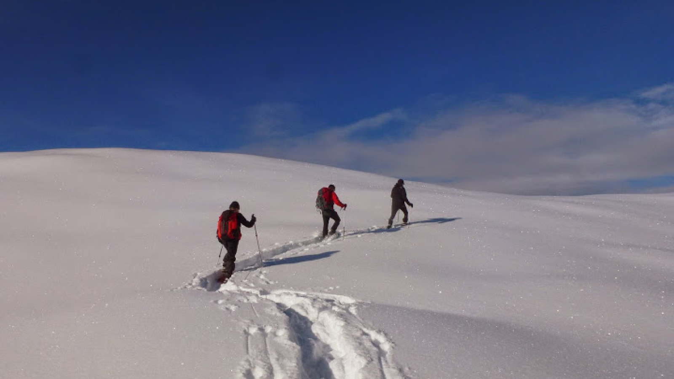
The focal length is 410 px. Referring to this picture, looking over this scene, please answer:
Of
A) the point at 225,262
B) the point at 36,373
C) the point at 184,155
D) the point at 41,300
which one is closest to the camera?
the point at 36,373

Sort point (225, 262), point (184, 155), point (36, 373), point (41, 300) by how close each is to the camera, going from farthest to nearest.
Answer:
point (184, 155)
point (225, 262)
point (41, 300)
point (36, 373)

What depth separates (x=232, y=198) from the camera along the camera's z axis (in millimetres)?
17453

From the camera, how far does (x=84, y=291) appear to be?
6844 millimetres

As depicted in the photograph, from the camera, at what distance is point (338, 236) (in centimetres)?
1220

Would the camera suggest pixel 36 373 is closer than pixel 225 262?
Yes

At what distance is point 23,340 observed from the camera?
15.8 ft

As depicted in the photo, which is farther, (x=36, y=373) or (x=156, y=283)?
(x=156, y=283)

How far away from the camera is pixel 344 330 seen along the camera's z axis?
5047 millimetres

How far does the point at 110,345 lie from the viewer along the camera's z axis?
454 centimetres

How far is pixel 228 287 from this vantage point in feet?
23.0

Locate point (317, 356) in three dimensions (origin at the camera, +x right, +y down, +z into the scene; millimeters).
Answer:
(-218, 1896, 4617)

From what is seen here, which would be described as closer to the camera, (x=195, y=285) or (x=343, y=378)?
(x=343, y=378)

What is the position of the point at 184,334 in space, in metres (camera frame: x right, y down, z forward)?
(-1.79, 1.71, 4.76)

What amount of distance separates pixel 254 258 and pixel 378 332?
5.16 meters

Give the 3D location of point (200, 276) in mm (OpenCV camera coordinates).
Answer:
(-2617, 1674, 7770)

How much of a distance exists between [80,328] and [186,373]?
1969mm

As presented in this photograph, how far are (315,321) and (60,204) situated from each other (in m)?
12.6

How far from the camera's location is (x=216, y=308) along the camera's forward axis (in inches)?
221

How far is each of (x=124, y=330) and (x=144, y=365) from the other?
3.26ft

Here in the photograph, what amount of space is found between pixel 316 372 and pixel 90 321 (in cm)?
309

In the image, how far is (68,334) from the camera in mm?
4852

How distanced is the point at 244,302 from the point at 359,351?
7.22ft
